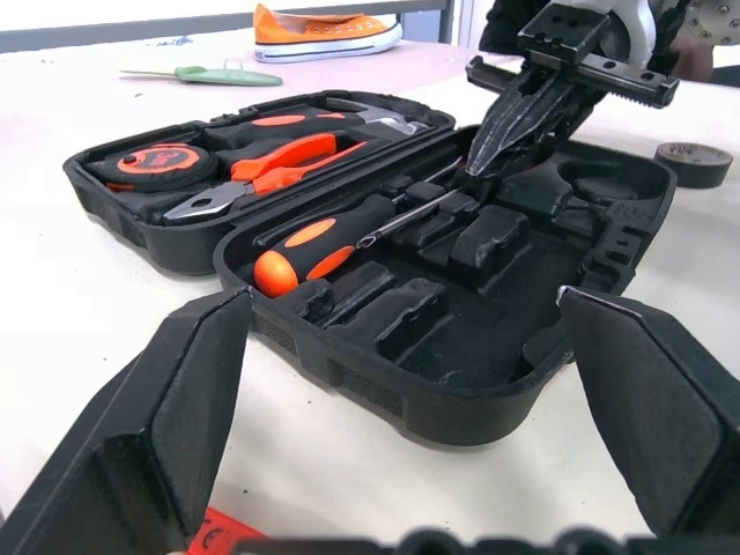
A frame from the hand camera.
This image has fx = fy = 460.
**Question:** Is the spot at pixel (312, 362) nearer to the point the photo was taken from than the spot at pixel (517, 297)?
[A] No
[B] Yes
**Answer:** B

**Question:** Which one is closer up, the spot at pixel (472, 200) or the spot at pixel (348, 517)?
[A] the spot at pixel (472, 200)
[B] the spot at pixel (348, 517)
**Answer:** B

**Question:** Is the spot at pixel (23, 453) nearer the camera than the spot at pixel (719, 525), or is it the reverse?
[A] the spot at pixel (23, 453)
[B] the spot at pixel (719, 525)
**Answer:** B

